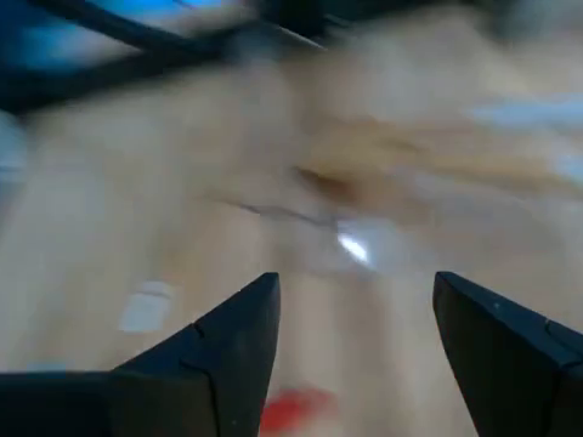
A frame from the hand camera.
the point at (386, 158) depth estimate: 35 centimeters
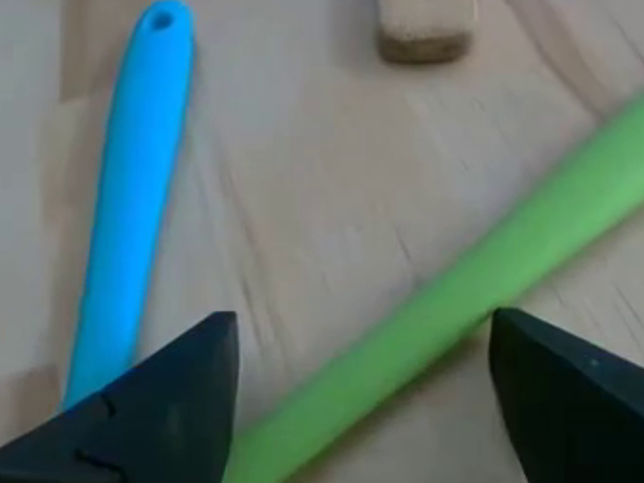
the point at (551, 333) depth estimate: 9 centimeters
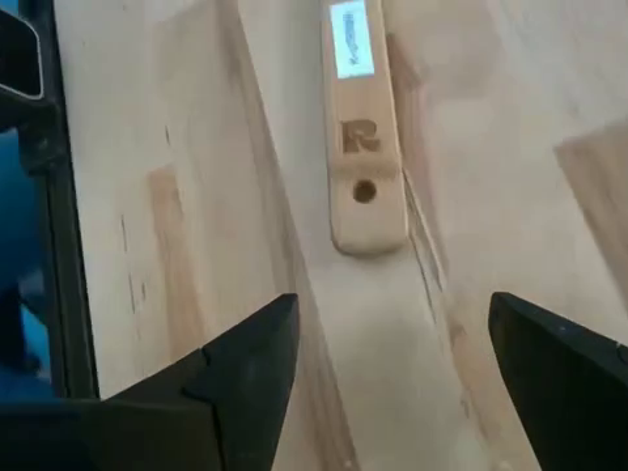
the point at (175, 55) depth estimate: 20 centimeters
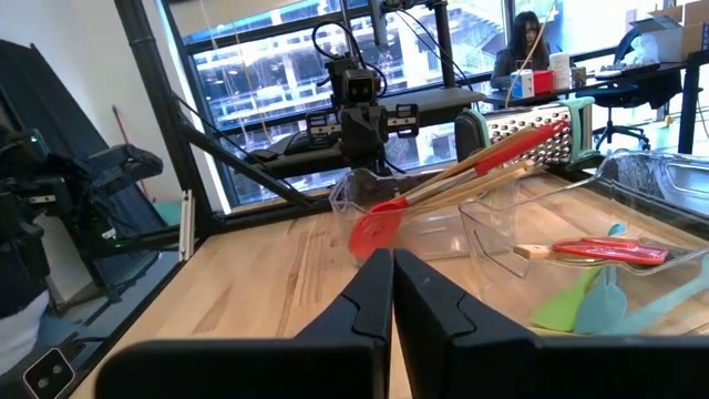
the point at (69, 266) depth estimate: 259 centimeters
